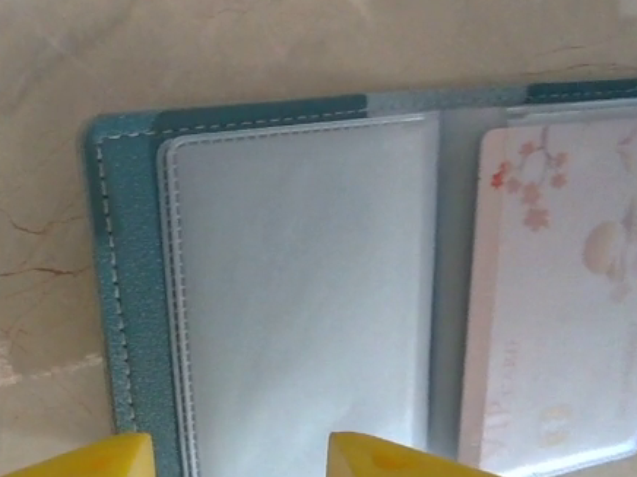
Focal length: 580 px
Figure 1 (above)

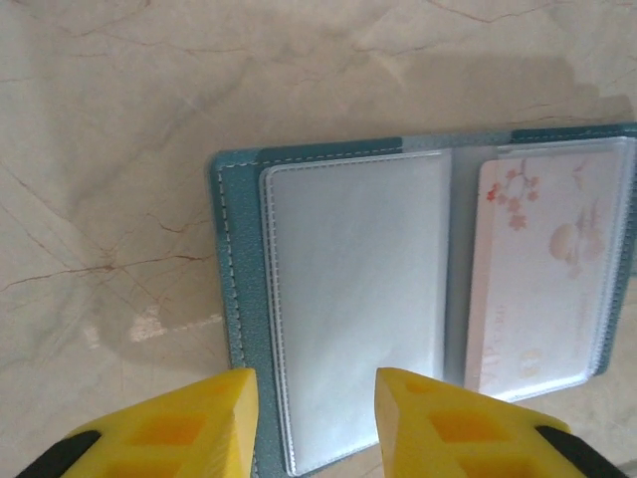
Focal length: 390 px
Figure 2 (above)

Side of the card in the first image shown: right.
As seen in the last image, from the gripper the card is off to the right.
